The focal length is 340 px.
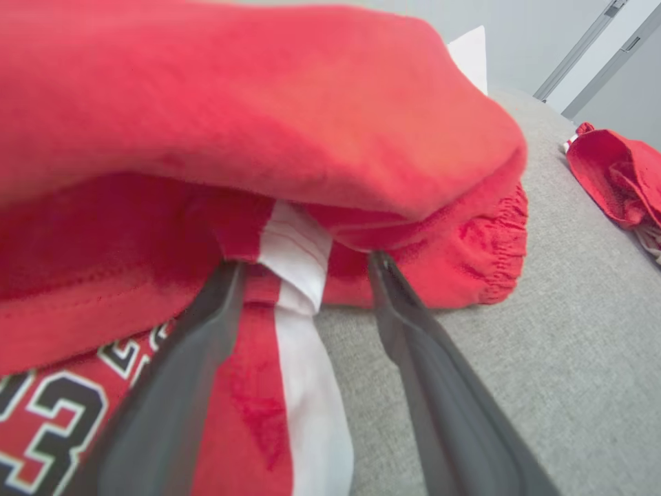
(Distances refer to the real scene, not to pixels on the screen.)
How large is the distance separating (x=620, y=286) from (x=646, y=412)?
81mm

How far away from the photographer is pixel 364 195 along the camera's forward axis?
7.3cm

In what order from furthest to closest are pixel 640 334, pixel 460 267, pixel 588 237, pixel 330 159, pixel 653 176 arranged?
pixel 653 176
pixel 588 237
pixel 640 334
pixel 460 267
pixel 330 159

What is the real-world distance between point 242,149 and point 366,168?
0.026m

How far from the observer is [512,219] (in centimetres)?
13.9

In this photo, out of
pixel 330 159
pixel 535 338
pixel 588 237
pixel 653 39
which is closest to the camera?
pixel 330 159

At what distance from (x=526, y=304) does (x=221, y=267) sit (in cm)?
14.9

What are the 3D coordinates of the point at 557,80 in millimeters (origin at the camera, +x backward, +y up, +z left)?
(-900, 452, -611)

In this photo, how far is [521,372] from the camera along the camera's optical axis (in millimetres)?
143

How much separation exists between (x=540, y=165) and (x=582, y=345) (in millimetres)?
174

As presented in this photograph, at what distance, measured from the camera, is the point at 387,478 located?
0.102 metres

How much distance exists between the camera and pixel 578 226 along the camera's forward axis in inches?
9.37

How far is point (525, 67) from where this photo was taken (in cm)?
81.9

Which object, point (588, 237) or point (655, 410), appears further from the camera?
point (588, 237)

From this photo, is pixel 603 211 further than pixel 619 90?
No

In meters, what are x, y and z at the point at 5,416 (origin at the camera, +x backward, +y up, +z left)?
(-0.068, -0.037, 0.071)

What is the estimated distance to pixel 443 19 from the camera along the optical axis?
25.11 inches

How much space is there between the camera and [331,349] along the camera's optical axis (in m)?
0.119

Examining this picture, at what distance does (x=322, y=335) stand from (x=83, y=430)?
2.83 inches

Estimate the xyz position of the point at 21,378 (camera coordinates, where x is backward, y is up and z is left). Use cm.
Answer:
(-7.2, -3.0, 7.0)

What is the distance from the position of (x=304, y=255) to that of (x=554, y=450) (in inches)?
4.77

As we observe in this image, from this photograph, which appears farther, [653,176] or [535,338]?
[653,176]

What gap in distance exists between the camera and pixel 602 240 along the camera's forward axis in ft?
0.788
